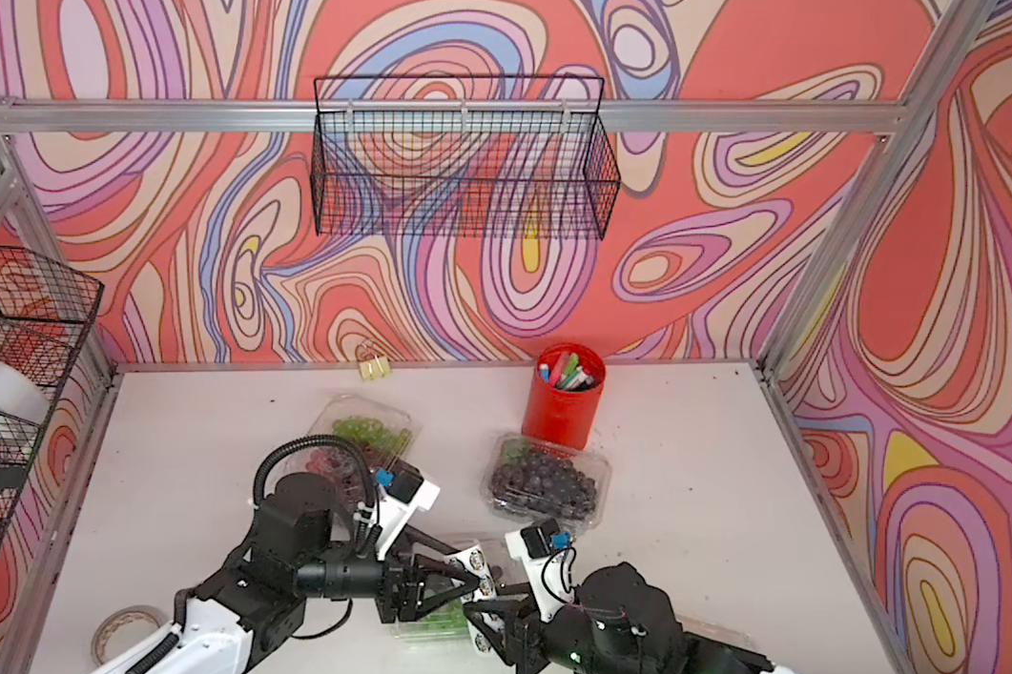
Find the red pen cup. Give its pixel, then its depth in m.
(566, 380), 1.069 m
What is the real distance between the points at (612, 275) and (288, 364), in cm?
57.9
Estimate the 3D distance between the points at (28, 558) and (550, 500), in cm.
76.9
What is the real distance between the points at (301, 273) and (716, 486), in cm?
72.6
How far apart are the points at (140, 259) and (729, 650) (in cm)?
96.9
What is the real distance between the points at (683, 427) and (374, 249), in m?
0.579
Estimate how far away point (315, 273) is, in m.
1.119
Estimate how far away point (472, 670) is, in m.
0.893
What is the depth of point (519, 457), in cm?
105.4
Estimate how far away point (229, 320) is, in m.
1.198
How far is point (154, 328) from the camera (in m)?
1.204
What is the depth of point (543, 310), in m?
1.185
